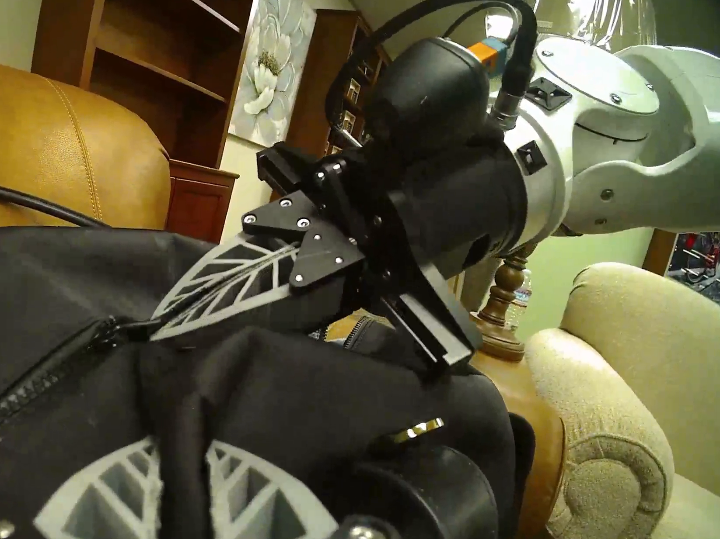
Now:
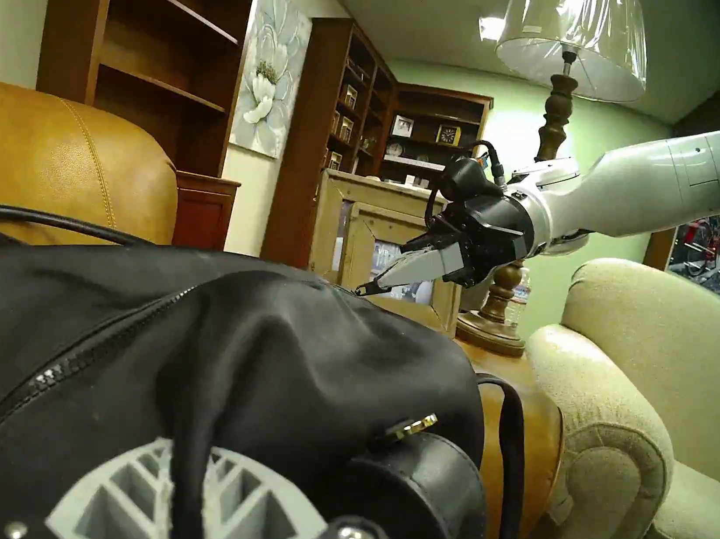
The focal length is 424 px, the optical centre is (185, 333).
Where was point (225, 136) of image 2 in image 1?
[225, 126]
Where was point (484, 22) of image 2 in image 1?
[490, 19]
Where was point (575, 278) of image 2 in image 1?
[576, 282]
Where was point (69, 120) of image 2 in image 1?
[53, 101]
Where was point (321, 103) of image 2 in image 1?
[323, 96]
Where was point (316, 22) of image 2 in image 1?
[320, 13]
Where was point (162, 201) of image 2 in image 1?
[152, 189]
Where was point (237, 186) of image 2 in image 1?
[235, 177]
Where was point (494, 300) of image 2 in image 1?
[494, 302]
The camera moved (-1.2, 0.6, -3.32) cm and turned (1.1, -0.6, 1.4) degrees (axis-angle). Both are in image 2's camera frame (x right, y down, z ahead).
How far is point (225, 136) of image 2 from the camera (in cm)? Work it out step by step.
Same point in image 1: (225, 126)
Lens distortion: small
With the camera's turn undone = (225, 126) rotated by (-1.1, 0.6, -1.4) degrees = (224, 135)
Disparity in x = 224 − 225 = -1 px, too small to triangulate
Estimated depth ≈ 207.3 cm
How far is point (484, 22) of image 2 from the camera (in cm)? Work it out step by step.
Same point in image 1: (490, 19)
Lens distortion: too large to triangulate
Estimated depth ≈ 248.1 cm
